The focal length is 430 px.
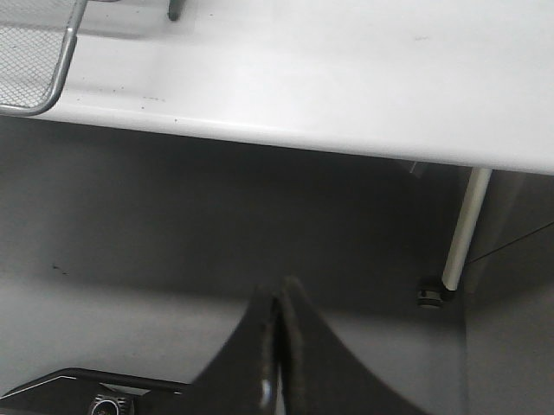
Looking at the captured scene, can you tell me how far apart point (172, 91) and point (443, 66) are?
0.848ft

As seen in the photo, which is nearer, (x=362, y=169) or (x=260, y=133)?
(x=260, y=133)

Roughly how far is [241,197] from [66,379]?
1.835 ft

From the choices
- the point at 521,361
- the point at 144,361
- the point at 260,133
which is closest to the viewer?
the point at 260,133

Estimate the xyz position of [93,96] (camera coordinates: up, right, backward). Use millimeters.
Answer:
(92, -164, -389)

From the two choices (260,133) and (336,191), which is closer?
(260,133)

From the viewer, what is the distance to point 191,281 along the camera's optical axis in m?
1.056

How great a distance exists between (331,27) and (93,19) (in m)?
0.233

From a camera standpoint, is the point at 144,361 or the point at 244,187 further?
the point at 244,187

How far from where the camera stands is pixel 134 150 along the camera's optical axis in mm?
1152

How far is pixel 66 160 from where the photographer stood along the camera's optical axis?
114.8 cm

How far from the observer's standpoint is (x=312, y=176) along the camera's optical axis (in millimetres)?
1139

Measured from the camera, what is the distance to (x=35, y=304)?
3.377 feet

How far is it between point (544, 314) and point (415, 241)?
1.567 ft

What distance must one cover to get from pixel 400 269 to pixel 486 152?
0.733 meters

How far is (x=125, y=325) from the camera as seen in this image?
101.7 centimetres

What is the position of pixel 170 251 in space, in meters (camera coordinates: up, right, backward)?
(-0.136, -0.263, -1.077)

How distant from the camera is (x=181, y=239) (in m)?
1.087

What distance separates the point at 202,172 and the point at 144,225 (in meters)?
0.202

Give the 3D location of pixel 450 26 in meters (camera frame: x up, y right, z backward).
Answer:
(0.171, 0.176, -0.430)

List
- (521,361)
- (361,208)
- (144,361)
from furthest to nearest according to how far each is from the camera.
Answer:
(361,208) → (144,361) → (521,361)

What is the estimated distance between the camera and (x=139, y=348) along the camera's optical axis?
100.0cm

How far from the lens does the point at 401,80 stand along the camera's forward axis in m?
0.406
